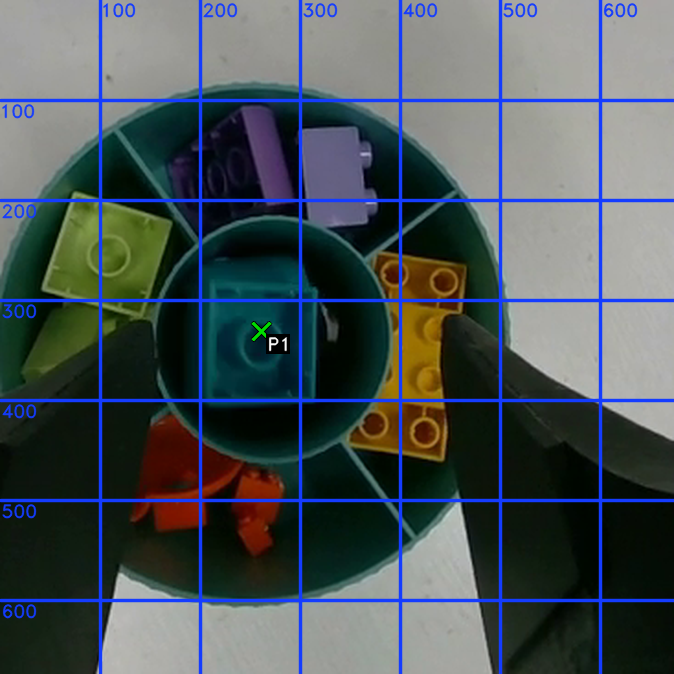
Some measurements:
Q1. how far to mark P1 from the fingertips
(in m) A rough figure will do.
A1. 0.05 m

